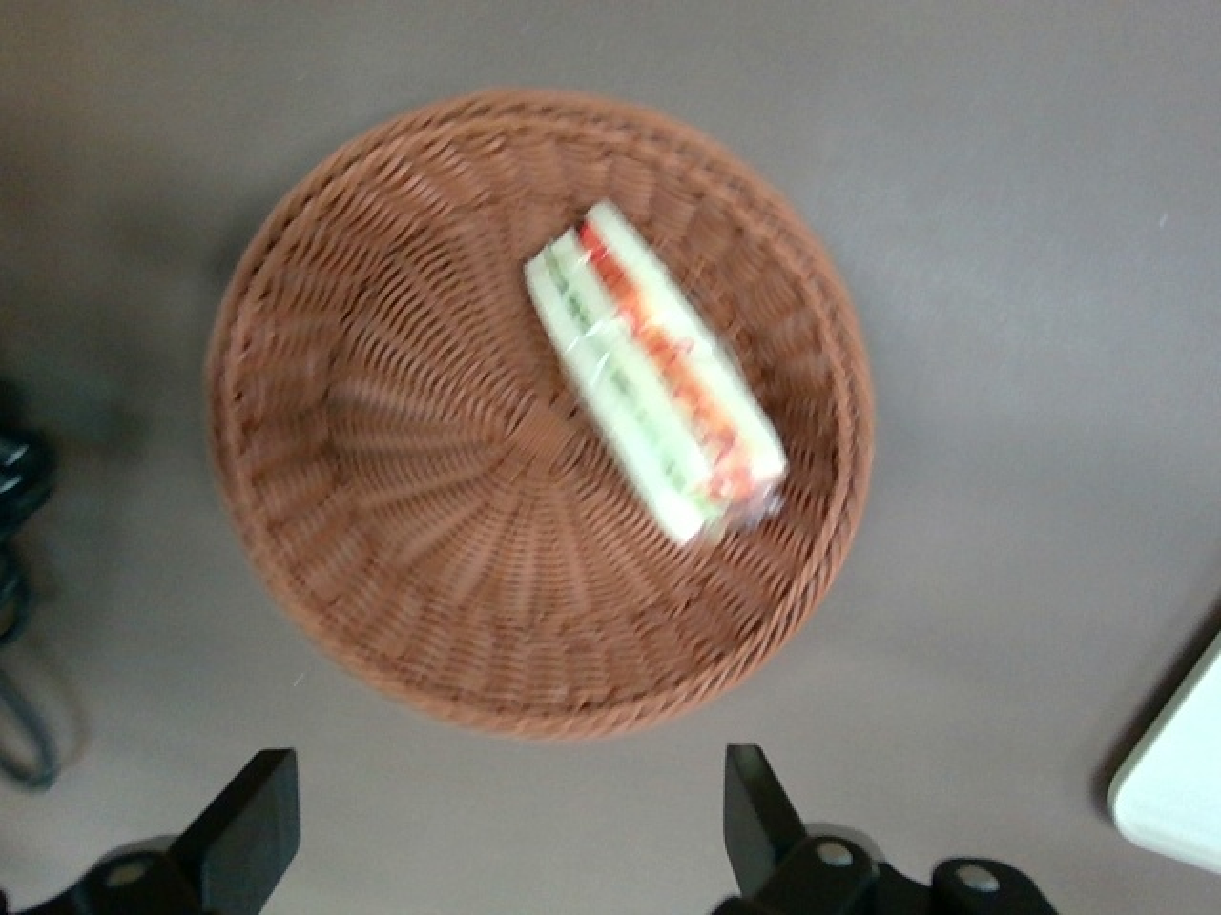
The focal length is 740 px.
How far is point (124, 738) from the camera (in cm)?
44.3
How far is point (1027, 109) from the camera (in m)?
0.328
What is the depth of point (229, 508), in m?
0.339
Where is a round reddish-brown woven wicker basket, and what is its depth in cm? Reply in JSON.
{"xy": [382, 477], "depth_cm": 37.2}
